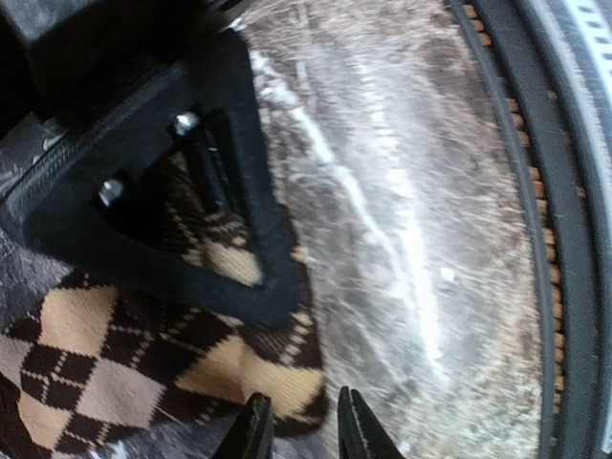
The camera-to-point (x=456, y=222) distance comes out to 115mm.
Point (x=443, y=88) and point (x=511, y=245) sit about 70mm from each other.
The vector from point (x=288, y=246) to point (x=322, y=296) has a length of 31mm.
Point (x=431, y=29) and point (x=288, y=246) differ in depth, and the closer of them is point (x=288, y=246).
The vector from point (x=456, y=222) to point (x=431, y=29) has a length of 85mm.
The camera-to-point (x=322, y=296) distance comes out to 116mm.
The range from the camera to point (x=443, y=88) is 116mm.
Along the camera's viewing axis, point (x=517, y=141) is 115mm out.
